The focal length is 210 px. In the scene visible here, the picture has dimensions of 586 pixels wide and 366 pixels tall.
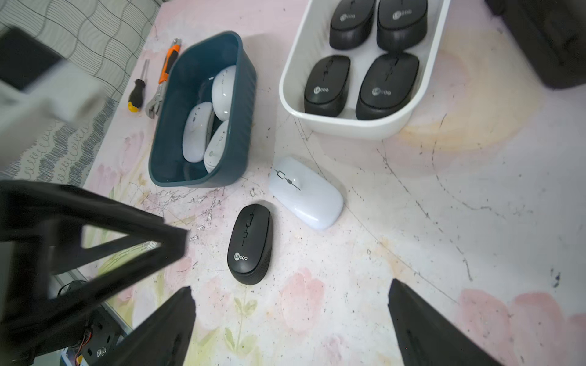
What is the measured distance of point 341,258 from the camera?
0.800 ft

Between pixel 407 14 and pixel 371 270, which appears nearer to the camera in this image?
pixel 371 270

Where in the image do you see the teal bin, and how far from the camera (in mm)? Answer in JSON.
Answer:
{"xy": [243, 104], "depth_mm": 319}

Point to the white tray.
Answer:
[349,130]

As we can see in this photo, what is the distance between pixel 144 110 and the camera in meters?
0.514

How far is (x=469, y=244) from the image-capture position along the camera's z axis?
7.85 inches

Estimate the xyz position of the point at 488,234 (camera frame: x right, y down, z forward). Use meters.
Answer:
(0.190, 0.050, 0.196)

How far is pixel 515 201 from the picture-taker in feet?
0.636

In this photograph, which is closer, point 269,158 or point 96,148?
point 269,158

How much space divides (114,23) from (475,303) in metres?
0.932

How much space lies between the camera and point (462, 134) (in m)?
0.225

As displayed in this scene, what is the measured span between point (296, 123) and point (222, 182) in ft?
0.461

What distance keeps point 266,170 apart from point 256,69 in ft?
0.627

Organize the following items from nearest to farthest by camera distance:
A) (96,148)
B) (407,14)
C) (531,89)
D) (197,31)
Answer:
(531,89) < (407,14) < (197,31) < (96,148)

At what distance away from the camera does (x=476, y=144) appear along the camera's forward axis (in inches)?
8.55

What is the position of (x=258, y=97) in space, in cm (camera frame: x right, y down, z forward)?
(-5.6, -13.5, 36.4)

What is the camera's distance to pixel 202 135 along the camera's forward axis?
0.363m

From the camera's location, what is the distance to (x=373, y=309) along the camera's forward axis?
21.8 cm

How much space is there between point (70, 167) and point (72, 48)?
28.6 cm
